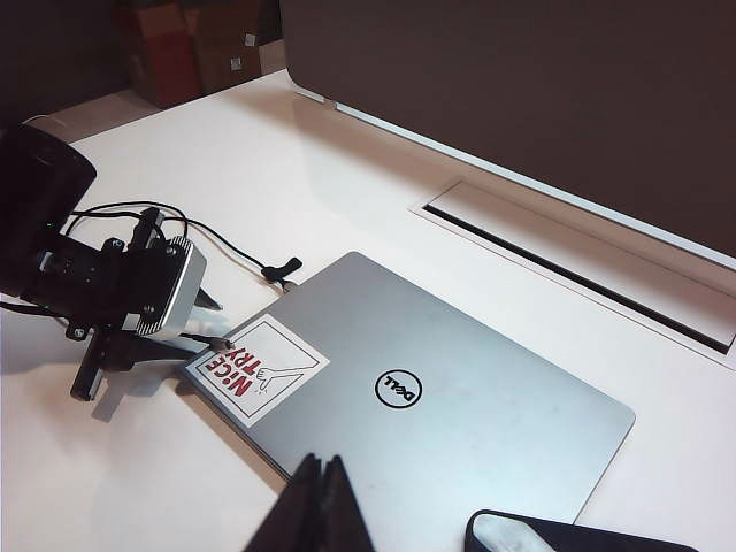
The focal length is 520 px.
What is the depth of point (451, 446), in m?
0.408
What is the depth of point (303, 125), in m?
0.876
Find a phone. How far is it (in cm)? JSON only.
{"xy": [495, 531], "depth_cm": 34.9}
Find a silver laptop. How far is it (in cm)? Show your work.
Position in the image: (449, 422)
Edges: (240, 327), (573, 519)
Size in pixels = sqrt((573 - 240)^2 + (519 - 327)^2) = 384 px
Real size: about 32.0 cm
Depth = focal length * real size / size in pixels = 520 * 32.0 / 384 = 43.3 cm
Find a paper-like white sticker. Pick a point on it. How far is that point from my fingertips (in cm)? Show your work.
Where the fingertips would meet: at (325, 477), depth: about 9.6 cm
Paper-like white sticker: at (269, 362), depth: about 46.7 cm
Forward = object depth - fingertip depth = 46.7 - 9.6 = 37.1 cm
Right of the fingertips: about -8.5 cm
Down from the fingertips: about 4.2 cm
Straight-line distance = sqrt(forward^2 + right^2 + down^2) = sqrt(37.1^2 + (-8.5)^2 + 4.2^2) = 38.3 cm
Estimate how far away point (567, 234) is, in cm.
65.5
